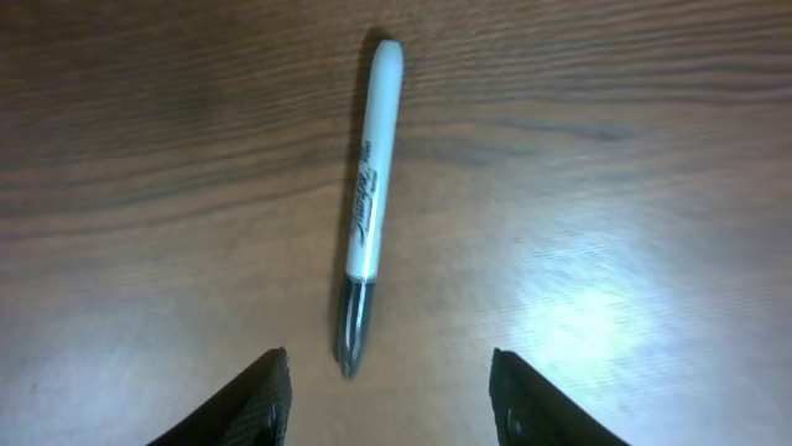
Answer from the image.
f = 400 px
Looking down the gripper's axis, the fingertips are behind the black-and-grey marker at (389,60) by 7.3 cm.
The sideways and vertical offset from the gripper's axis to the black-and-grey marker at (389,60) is 0.1 cm left and 6.5 cm up.
